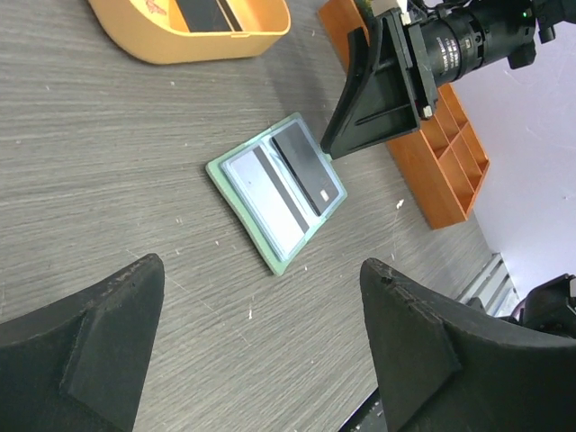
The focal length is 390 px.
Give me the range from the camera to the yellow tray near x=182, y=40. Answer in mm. 269 millimeters.
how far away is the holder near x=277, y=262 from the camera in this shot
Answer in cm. 30.7 centimeters.
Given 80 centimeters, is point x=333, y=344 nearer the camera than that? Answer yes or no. Yes.
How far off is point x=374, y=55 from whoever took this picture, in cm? 32.5 centimeters.
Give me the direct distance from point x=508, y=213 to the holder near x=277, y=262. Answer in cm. 59.8 centimeters.
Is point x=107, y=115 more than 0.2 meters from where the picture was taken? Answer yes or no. Yes.
